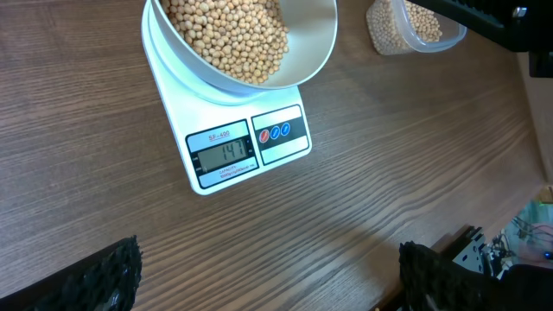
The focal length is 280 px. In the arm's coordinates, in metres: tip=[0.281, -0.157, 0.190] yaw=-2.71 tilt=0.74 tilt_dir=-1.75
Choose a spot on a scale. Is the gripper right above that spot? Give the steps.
Scale: pixel (240, 132)
Where the gripper would land: (179, 214)
Error right in the picture ≈ 0.054 m
Error up in the picture ≈ 0.084 m
Picture right, in the arm's axes = (cos(yaw), sin(yaw)) = (cos(-2.71), sin(-2.71)) = (-0.908, -0.418)
Picture up, in the arm's axes = (-sin(yaw), cos(yaw)) = (0.418, -0.908)
Move = error right × picture right + error up × picture up = 0.054 × (-0.908, -0.418) + 0.084 × (0.418, -0.908) = (-0.014, -0.099) m
Goal = tip + move = (0.281, -0.157) + (-0.014, -0.099) = (0.267, -0.256) m
Distance to move = √((-0.014)² + (-0.099)²) = 0.100 m
Lined up (within 0.02 m)? 0.100 ≥ 0.02, so no
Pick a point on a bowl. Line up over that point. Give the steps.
Bowl: pixel (309, 15)
Where the gripper would land: (179, 214)
Error right in the picture ≈ 0.105 m
Error up in the picture ≈ 0.200 m
Picture right, in the arm's axes = (cos(yaw), sin(yaw)) = (cos(-2.71), sin(-2.71)) = (-0.908, -0.418)
Picture up, in the arm's axes = (-sin(yaw), cos(yaw)) = (0.418, -0.908)
Move = error right × picture right + error up × picture up = 0.105 × (-0.908, -0.418) + 0.200 × (0.418, -0.908) = (-0.012, -0.225) m
Goal = tip + move = (0.281, -0.157) + (-0.012, -0.225) = (0.269, -0.382) m
Distance to move = √((-0.012)² + (-0.225)²) = 0.225 m
Already lined up (within 0.02 m)? 0.225 ≥ 0.02, so no
